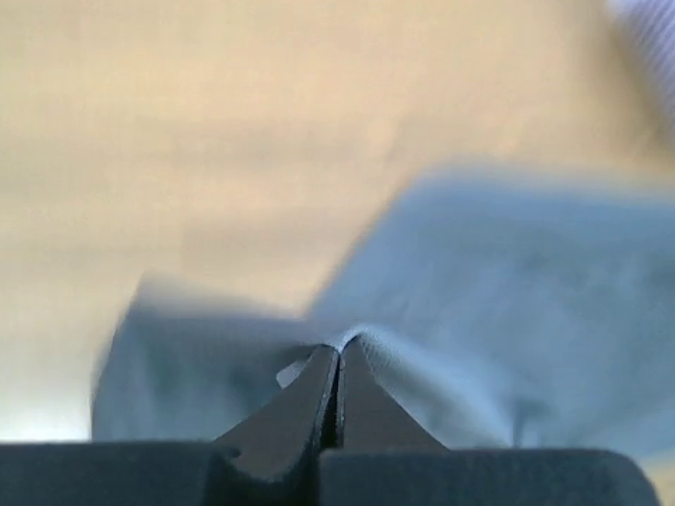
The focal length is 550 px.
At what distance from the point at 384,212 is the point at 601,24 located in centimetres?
32.6

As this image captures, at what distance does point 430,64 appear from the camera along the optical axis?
0.43m

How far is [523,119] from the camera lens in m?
0.44

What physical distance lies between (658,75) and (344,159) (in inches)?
12.79

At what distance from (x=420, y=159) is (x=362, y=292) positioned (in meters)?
0.11

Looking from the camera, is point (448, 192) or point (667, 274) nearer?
point (448, 192)

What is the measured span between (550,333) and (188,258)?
236 mm

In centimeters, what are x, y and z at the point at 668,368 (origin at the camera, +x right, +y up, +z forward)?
(23.7, -8.2, 37.7)

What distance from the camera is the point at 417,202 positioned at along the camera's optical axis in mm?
374

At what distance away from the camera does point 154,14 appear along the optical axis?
1.234 ft

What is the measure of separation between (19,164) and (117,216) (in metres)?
0.06

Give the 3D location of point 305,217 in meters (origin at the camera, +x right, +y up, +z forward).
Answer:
(-0.020, 0.022, 0.346)

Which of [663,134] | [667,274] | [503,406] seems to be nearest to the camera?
[503,406]

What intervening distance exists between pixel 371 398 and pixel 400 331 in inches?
9.27

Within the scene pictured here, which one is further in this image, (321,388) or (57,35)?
(57,35)

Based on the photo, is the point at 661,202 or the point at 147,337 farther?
the point at 661,202

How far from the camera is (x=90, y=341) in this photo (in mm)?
284

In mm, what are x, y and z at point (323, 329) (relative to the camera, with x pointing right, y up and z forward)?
(-8, -44, 320)

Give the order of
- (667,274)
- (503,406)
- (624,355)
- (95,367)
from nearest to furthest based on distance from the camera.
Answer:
(95,367) < (503,406) < (624,355) < (667,274)

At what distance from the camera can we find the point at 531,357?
1.137 feet

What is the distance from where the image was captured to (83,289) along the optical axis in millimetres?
294

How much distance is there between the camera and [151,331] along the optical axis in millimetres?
294

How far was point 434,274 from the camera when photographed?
353 millimetres
